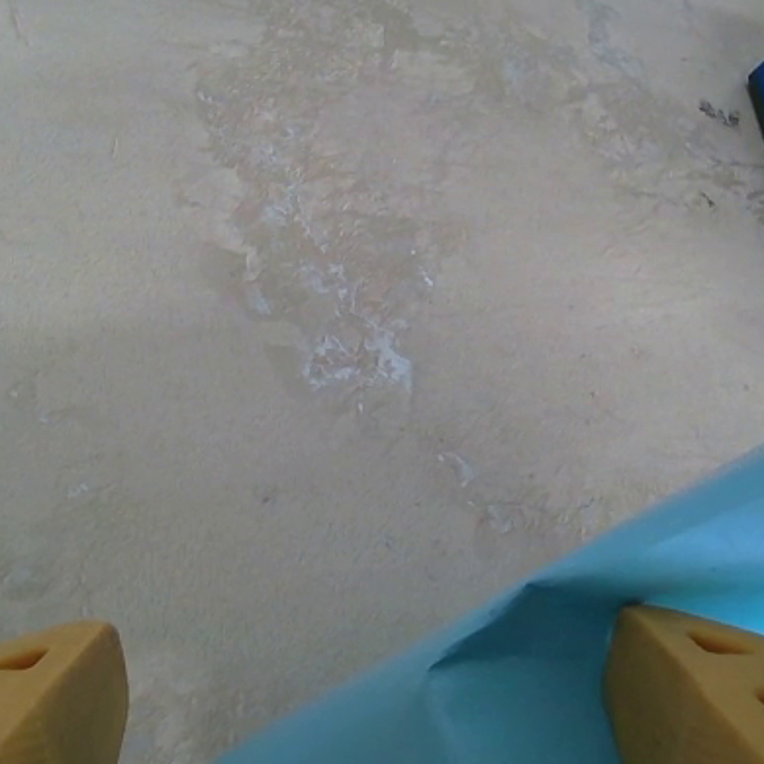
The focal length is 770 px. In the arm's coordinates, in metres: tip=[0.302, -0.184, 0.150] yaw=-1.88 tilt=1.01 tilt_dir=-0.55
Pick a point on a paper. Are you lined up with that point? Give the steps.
Paper: at (490, 737)
Where the gripper would land if lowered vertically: (180, 724)
Gap right in the image ≈ 0.012 m
Gap up in the image ≈ -0.010 m
Image right, in the arm's axes = (cos(yaw), sin(yaw)) = (cos(-1.88), sin(-1.88)) = (-0.304, -0.953)
Image up, in the arm's axes = (-sin(yaw), cos(yaw)) = (0.953, -0.304)
Move = gap right × image right + gap up × image up = 0.012 × (-0.304, -0.953) + (-0.010) × (0.953, -0.304) = (-0.013, -0.008) m
Goal = tip + move = (0.302, -0.184) + (-0.013, -0.008) = (0.289, -0.192) m
Length of the move = √((-0.013)² + (-0.008)²) = 0.015 m
Lined up (within 0.02 m)? 0.015 < 0.02, so yes
